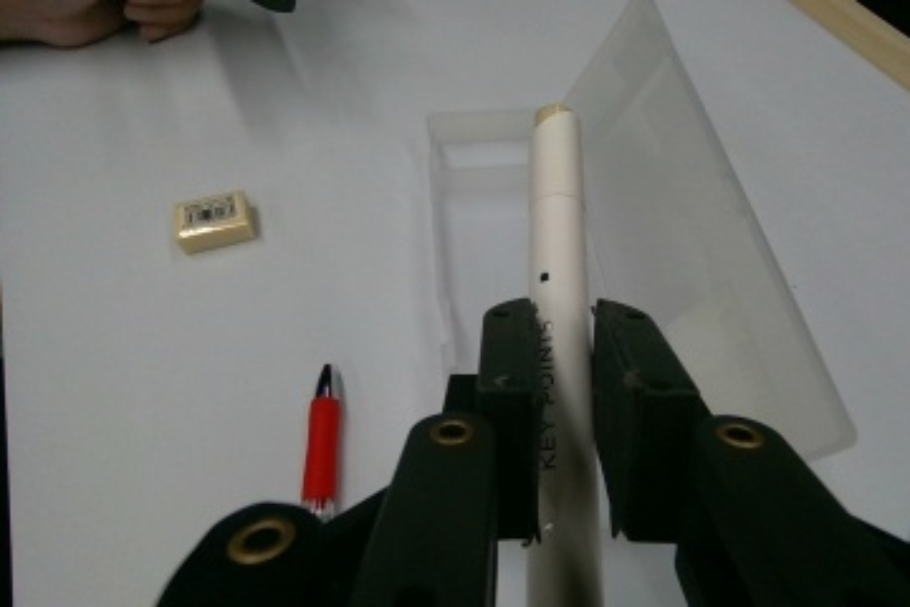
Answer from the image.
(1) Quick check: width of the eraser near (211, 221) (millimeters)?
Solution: 33 millimeters
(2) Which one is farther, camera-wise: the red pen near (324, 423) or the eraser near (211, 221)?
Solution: The eraser
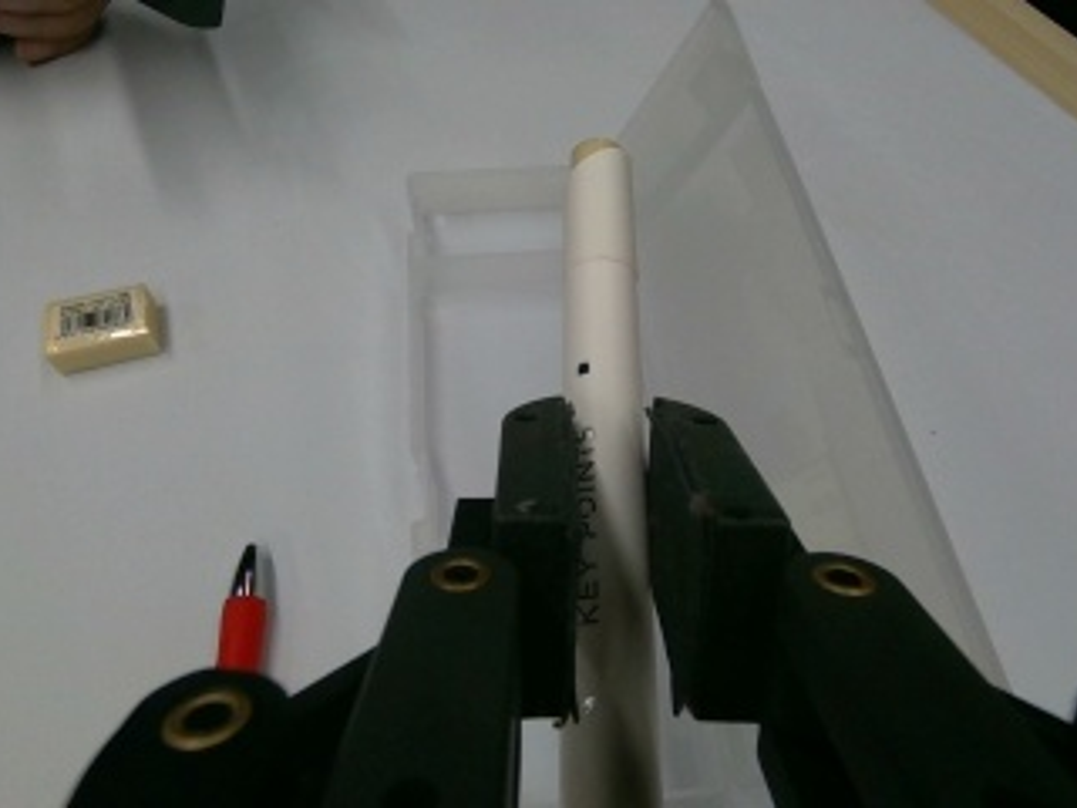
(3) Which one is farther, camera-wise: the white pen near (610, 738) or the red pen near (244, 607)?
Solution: The red pen
